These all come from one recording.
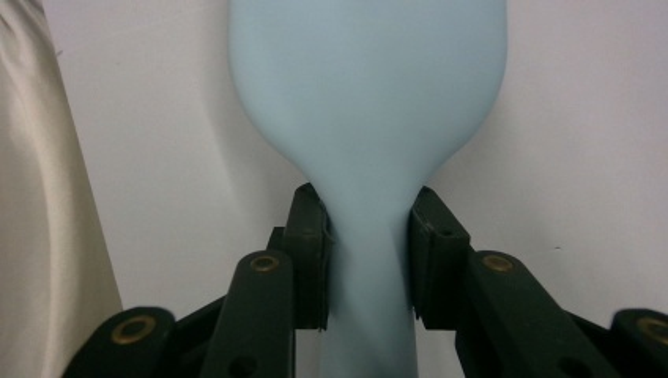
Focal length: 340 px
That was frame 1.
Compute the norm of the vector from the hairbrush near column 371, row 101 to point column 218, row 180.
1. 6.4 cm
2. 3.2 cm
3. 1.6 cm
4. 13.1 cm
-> 1
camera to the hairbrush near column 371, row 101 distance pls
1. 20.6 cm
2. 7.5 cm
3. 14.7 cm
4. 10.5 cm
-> 2
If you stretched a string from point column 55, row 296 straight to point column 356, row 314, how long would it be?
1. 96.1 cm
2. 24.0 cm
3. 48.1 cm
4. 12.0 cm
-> 4
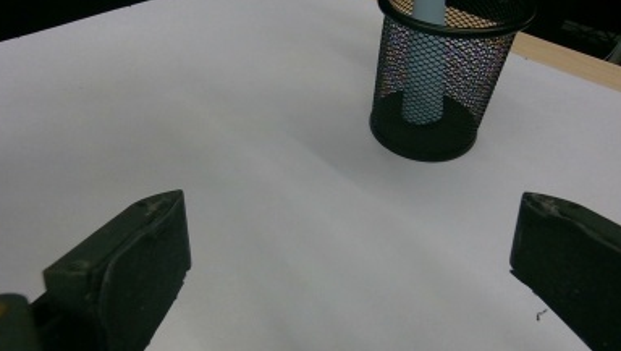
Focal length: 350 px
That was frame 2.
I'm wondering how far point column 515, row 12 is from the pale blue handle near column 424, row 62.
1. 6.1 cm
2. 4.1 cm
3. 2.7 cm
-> 1
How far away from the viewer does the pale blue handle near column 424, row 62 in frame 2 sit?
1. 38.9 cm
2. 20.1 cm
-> 2
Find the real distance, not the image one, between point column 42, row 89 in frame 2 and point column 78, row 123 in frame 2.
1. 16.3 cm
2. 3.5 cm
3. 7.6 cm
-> 3
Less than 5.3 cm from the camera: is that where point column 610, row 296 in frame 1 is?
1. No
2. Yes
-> 1
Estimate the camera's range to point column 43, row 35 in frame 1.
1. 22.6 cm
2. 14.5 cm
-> 2
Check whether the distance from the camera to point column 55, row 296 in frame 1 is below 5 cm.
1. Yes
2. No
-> 2
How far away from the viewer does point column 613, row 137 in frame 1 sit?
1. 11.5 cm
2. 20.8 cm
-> 1
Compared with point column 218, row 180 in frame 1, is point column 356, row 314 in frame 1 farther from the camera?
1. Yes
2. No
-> 2
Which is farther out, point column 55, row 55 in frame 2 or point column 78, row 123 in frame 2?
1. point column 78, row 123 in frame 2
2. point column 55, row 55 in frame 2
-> 2
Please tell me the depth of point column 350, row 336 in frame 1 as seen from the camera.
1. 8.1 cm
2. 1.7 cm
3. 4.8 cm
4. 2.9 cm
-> 1
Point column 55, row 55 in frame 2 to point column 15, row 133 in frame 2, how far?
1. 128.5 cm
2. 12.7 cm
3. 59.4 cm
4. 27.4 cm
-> 2
